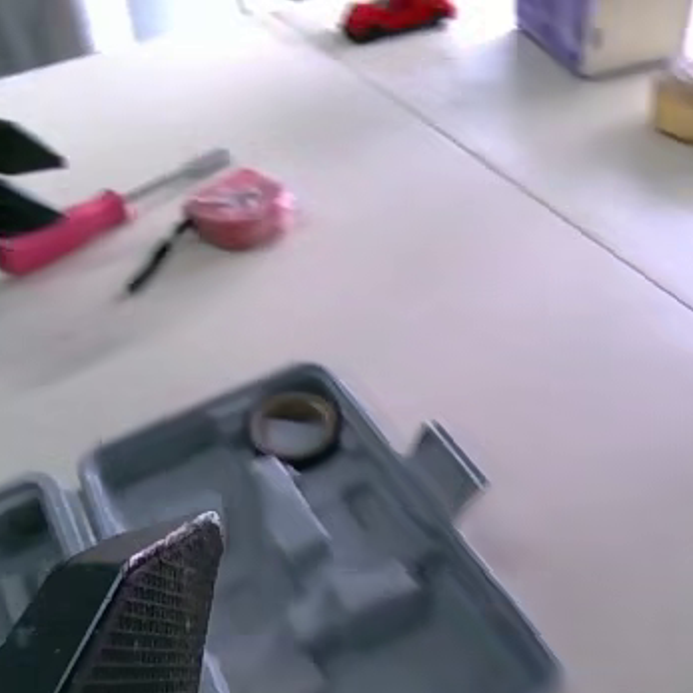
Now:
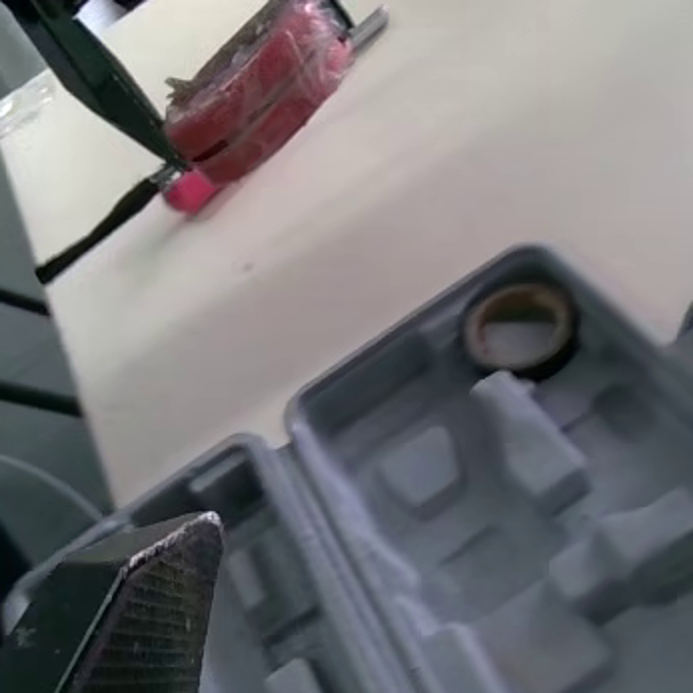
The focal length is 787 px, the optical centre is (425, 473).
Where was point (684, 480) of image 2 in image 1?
[401, 558]
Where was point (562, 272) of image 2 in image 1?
[334, 389]
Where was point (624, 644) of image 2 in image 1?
[336, 677]
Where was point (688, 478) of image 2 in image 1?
[404, 557]
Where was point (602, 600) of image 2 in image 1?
[325, 642]
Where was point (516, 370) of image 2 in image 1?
[284, 458]
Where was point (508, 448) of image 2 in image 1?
[269, 517]
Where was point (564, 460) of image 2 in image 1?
[313, 530]
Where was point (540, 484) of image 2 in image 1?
[291, 546]
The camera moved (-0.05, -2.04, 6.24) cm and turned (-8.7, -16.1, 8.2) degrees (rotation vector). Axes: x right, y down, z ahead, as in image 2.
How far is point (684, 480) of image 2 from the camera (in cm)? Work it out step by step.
Match in image 1: (401, 558)
Lens distortion: small
Corrected for the turn = (401, 558) rotated by (8.7, 16.1, -8.2) degrees = (630, 425)
Disparity in y = 425 - 480 = -55 px
Pixels from centre = 425 - 473 = -48 px
Depth = (focal length * move down - pixels from centre * move ahead) / disparity = (787 * (-2.04) - (-48) * 6.24) / (-55) = (-1605.48 - (-299.52)) / (-55) = -1305.96 / (-55) = 23.7 cm
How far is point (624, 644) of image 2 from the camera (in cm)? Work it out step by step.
Match in image 1: (336, 677)
Lens distortion: small
Corrected for the turn = (336, 677) rotated by (8.7, 16.1, -8.2) degrees = (579, 549)
Disparity in y = 549 - 644 = -95 px
Pixels from centre = 549 - 473 = 76 px
Depth = (focal length * move down - pixels from centre * move ahead) / disparity = (787 * (-2.04) - 76 * 6.24) / (-95) = (-1605.48 - 474.24) / (-95) = -2079.72 / (-95) = 21.9 cm
